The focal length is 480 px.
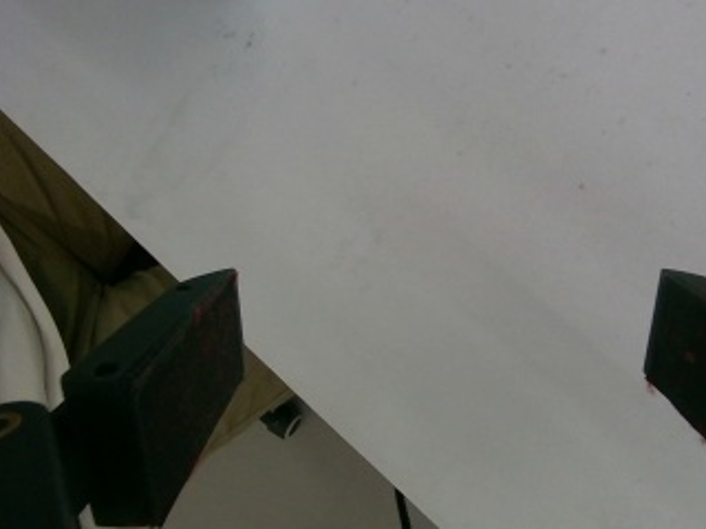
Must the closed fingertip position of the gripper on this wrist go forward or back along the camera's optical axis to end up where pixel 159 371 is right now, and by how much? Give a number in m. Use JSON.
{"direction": "back", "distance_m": 0.041}

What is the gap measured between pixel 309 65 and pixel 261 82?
3.0 centimetres

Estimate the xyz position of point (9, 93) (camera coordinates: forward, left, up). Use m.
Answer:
(0.323, 0.216, 0.108)

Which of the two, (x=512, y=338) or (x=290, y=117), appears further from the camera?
(x=290, y=117)

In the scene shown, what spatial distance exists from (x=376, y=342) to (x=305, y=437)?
0.74 meters

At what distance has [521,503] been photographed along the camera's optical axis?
232 millimetres

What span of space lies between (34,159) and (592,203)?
50.5cm

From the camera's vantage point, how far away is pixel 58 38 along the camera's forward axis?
315 millimetres

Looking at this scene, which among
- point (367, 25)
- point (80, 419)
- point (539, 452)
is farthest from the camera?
point (367, 25)

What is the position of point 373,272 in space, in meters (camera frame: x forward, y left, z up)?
(0.256, -0.012, -0.004)

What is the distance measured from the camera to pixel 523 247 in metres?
0.24

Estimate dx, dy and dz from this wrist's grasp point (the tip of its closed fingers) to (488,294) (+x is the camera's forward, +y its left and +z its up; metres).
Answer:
(0.129, -0.050, -0.007)

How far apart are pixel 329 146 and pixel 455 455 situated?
0.582 ft

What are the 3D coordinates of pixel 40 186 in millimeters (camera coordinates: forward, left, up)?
(491, 300, 76)

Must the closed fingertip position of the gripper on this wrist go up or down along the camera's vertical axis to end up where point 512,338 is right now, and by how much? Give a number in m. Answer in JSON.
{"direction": "down", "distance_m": 0.029}

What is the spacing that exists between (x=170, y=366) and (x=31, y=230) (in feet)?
1.66

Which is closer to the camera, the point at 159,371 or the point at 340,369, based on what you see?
the point at 159,371

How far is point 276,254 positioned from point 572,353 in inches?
6.47

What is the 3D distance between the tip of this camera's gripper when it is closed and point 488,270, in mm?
139

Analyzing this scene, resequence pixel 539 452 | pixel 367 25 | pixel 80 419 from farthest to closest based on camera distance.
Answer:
pixel 367 25 > pixel 539 452 > pixel 80 419

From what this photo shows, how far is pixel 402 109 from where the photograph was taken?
256 millimetres

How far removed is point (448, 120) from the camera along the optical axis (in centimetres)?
25.0

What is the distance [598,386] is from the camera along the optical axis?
0.737 ft

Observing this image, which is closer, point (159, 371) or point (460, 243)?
point (159, 371)

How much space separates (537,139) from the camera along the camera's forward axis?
0.779 ft

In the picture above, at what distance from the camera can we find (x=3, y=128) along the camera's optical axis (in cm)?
49.1

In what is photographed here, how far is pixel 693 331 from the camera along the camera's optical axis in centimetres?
7.7
